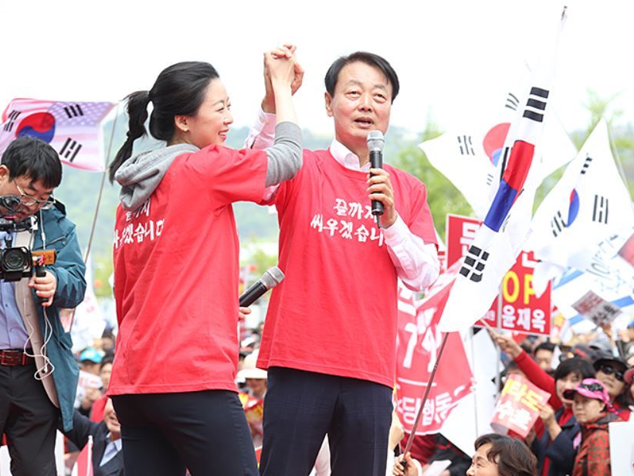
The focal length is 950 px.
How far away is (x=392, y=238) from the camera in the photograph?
363 cm

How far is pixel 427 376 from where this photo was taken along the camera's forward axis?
22.0ft

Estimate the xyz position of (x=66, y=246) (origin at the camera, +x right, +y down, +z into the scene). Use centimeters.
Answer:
(-119, 4, 452)

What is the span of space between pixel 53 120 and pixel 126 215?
4233 millimetres

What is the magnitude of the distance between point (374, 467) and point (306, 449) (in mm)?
271

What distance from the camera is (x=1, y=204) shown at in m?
4.21

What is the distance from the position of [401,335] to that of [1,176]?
11.3ft

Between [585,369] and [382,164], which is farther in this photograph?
[585,369]

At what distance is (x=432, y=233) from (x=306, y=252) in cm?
58

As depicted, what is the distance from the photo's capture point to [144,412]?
3141mm

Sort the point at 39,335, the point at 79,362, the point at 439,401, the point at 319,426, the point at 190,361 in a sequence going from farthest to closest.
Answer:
the point at 79,362 > the point at 439,401 > the point at 39,335 > the point at 319,426 > the point at 190,361

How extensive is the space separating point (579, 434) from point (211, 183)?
4.22 metres

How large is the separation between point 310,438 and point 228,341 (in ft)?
2.31

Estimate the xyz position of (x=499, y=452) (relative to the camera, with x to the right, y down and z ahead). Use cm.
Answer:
(98, 115, 507)

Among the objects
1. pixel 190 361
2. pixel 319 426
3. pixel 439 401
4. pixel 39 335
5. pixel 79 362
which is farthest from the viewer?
pixel 79 362

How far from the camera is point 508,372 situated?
7711mm

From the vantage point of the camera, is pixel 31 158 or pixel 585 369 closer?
pixel 31 158

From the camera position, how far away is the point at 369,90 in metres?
3.95

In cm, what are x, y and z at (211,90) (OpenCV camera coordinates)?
(-37, -53, 339)

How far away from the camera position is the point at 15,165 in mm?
4323

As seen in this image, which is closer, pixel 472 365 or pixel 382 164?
pixel 382 164

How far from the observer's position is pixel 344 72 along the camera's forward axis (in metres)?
4.01

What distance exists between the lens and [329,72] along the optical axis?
411 cm
